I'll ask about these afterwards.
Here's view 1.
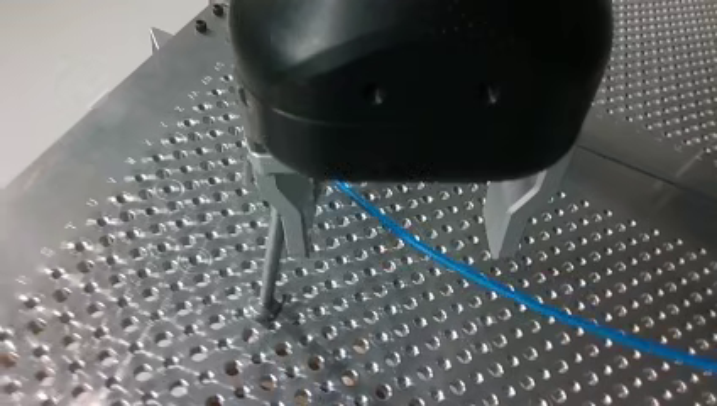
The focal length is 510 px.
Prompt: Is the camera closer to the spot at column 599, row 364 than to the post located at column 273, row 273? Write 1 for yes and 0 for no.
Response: 0

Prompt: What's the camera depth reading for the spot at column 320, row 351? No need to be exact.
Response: Depth: 291 mm.

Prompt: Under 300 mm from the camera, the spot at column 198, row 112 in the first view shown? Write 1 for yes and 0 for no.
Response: 0

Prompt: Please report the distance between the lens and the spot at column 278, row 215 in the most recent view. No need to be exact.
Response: Maybe 232 mm.

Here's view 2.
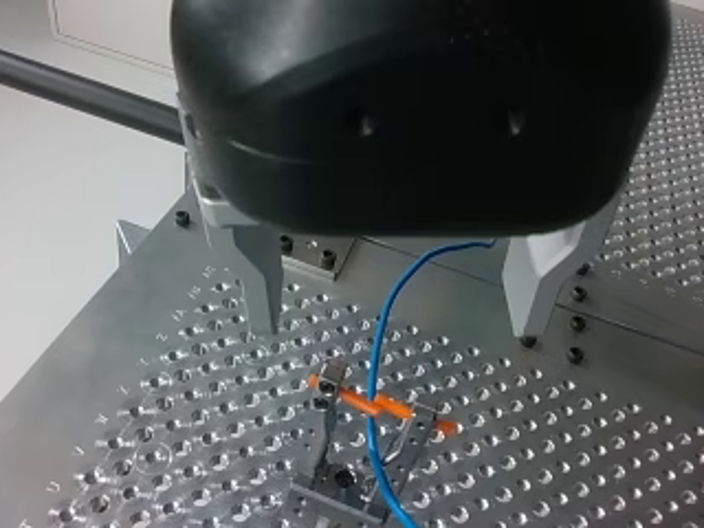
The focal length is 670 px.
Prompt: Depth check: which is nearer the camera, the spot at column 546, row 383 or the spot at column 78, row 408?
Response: The spot at column 78, row 408 sits closer.

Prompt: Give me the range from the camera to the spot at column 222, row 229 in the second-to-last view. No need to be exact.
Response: Around 325 mm.

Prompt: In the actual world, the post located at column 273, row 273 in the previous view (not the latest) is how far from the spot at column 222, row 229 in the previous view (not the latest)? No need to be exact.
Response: Roughly 75 mm in a straight line.

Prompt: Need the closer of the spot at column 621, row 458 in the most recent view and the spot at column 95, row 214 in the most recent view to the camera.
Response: The spot at column 621, row 458 in the most recent view is nearer the lens.

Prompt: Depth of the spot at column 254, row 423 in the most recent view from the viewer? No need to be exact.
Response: Roughly 346 mm.

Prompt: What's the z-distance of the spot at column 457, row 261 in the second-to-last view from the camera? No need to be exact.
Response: Close to 348 mm.

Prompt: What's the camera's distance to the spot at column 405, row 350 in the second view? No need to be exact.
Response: 404 mm or so.

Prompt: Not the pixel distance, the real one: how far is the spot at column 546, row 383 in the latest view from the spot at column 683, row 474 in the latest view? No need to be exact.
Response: About 87 mm.

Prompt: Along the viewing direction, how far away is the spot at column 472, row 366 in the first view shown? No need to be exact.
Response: Around 306 mm.

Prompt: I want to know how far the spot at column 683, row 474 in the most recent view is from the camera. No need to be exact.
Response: Around 374 mm.

